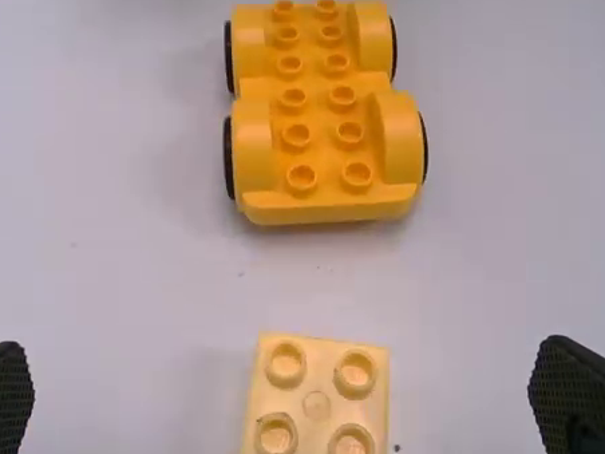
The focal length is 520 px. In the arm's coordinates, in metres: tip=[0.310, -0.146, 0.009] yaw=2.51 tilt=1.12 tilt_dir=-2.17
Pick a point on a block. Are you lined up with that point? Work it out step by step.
Block: at (313, 415)
Where the gripper would land, going straight down: (293, 412)
Error right in the image ≈ 0.004 m
Error up in the image ≈ -0.001 m
Image right, in the arm's axes = (cos(yaw), sin(yaw)) = (cos(2.51), sin(2.51)) = (-0.807, 0.590)
Image up, in the arm's axes = (-sin(yaw), cos(yaw)) = (-0.590, -0.807)
Move = error right × image right + error up × image up = 0.004 × (-0.807, 0.590) + (-0.001) × (-0.590, -0.807) = (-0.003, 0.003) m
Goal = tip + move = (0.310, -0.146) + (-0.003, 0.003) = (0.307, -0.143) m
Distance to move = √((-0.003)² + 0.003²) = 0.004 m
Lined up (within 0.02 m)? 0.004 < 0.02, so yes
